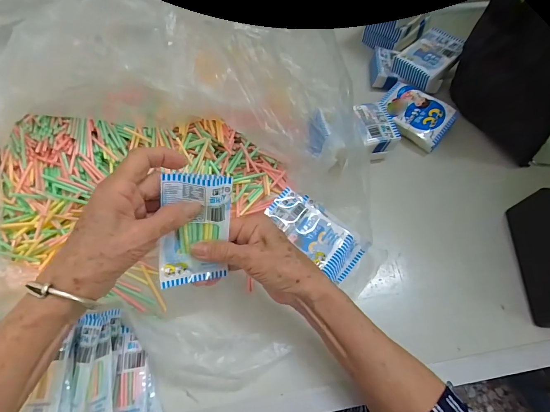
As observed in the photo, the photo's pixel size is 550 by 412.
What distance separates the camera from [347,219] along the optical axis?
411 mm

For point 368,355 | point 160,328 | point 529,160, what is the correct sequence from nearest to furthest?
1. point 368,355
2. point 160,328
3. point 529,160

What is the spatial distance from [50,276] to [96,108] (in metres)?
0.314

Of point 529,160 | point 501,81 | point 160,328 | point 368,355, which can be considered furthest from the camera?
point 529,160

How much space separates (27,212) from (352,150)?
1.328 feet

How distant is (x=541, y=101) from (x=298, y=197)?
0.317 m

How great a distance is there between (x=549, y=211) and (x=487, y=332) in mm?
161

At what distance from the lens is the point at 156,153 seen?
0.905 ft

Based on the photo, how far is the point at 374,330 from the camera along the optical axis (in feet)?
0.954

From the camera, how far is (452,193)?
0.473m

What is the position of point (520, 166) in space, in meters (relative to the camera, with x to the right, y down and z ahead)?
(0.357, -0.058, 0.465)

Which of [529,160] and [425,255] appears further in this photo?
[529,160]

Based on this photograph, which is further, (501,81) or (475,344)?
(501,81)

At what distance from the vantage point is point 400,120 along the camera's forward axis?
47.6 cm

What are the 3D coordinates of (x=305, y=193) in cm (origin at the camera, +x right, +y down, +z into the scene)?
(4.1, -1.7, 42.5)

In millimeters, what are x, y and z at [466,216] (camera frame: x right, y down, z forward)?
(270, 15, 453)

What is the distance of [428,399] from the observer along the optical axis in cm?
27.2

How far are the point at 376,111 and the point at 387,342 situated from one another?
310 millimetres

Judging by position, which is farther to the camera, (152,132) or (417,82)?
(417,82)

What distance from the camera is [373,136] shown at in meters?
0.438

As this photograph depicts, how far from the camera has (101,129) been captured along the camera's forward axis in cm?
45.6

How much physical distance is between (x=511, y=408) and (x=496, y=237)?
79.1 cm

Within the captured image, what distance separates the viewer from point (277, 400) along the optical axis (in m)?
0.340
